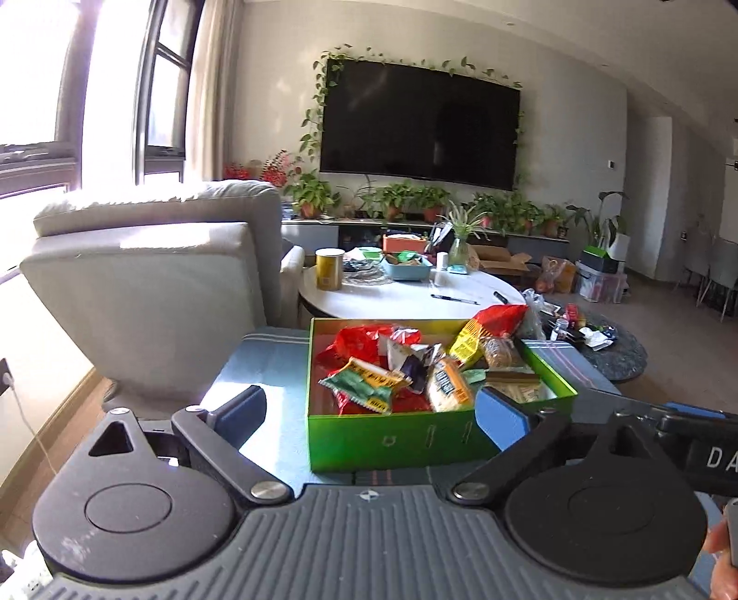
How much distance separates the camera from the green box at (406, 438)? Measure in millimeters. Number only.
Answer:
281
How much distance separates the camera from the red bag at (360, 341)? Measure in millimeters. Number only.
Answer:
379
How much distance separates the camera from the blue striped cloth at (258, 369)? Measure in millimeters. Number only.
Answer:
433
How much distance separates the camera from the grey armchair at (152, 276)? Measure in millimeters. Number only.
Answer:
490
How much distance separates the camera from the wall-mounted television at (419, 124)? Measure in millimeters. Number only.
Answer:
2252
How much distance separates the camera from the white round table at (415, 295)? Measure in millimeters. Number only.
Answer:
1008
